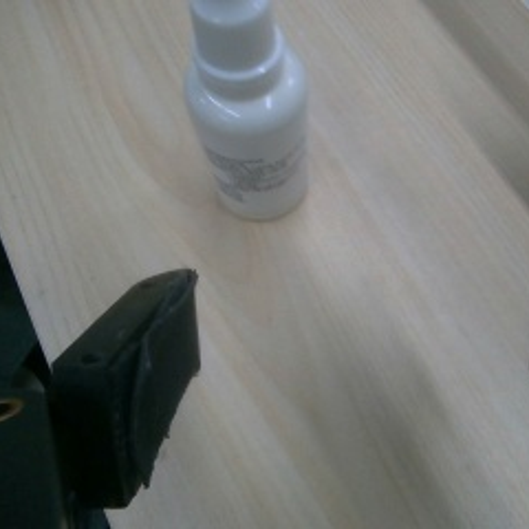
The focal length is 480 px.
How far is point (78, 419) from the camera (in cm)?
6.3
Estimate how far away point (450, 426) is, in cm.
13.9
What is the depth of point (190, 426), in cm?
13.8
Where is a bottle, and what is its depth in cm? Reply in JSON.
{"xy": [247, 117], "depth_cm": 11.2}
